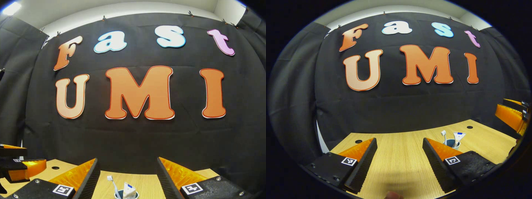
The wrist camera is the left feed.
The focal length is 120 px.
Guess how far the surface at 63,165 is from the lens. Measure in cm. 57.2 centimeters or so.
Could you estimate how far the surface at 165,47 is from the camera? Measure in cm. That's 63.2 centimeters.
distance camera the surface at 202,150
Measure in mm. Roughly 498 millimeters.
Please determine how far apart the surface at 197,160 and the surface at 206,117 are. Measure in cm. roughly 27.5 centimeters
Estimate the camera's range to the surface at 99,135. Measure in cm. Its depth is about 62.1 centimeters.
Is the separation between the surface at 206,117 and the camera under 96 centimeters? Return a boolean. True
